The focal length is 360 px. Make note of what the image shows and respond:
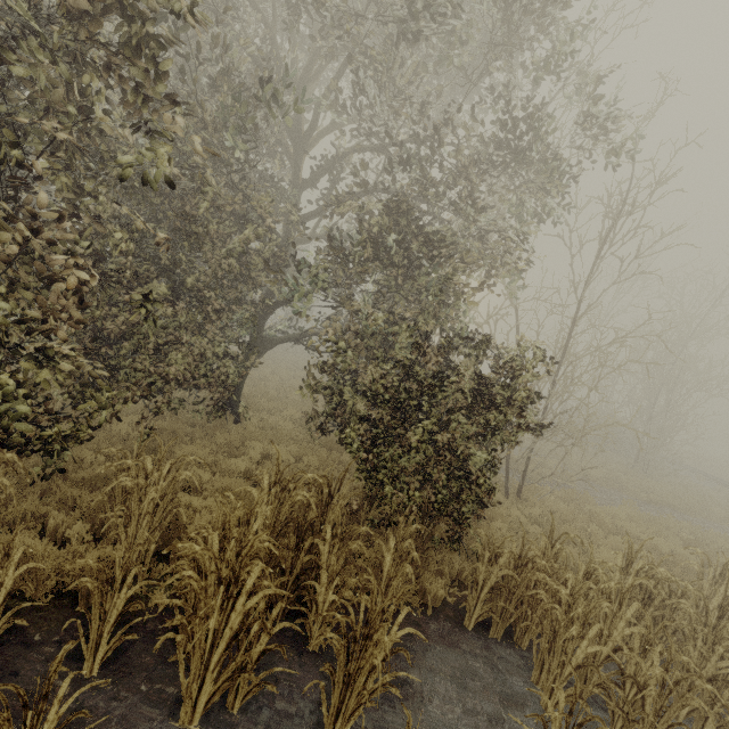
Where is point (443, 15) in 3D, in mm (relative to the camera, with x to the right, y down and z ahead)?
(1318, -5814, 6070)

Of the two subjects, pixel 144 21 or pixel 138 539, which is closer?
pixel 144 21

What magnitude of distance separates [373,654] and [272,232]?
825cm

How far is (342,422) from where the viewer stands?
800 cm

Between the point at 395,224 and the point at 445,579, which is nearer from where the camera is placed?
the point at 445,579

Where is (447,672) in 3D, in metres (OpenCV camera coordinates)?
(1.05, 3.94, 4.66)

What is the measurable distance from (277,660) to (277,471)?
6.85ft

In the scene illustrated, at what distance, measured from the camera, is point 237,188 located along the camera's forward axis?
7398mm

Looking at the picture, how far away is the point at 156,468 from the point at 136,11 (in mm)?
4923

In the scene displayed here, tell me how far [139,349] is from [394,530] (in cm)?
552

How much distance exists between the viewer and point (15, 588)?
336 cm

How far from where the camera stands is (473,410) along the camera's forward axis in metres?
6.26

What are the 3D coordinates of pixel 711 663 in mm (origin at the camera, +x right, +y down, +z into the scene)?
(4494, 3874, 4723)

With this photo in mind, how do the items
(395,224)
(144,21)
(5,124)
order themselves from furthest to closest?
(395,224), (5,124), (144,21)

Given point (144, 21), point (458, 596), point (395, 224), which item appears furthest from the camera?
point (395, 224)

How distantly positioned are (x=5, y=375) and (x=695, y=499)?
82.4ft

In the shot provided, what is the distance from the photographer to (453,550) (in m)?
6.42

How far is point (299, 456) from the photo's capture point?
9.77m

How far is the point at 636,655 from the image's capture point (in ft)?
13.9

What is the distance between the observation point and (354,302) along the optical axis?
6953 millimetres

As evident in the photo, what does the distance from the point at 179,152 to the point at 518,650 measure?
31.9 ft

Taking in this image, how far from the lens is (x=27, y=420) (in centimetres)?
479

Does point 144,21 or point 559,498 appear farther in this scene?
point 559,498
